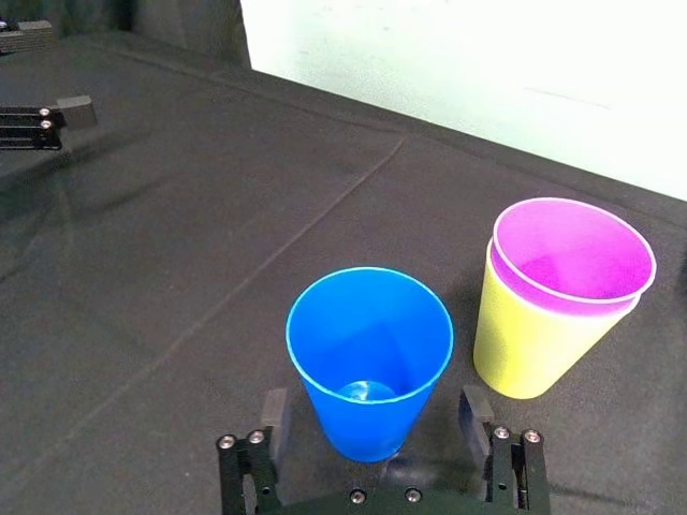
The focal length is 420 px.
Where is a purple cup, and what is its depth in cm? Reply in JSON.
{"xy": [574, 254], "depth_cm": 20.8}
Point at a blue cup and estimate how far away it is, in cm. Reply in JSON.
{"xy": [370, 359], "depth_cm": 22.3}
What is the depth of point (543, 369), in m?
0.20
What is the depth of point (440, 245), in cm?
31.5
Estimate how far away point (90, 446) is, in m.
0.21
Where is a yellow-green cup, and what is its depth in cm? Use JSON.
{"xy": [534, 343], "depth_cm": 18.4}
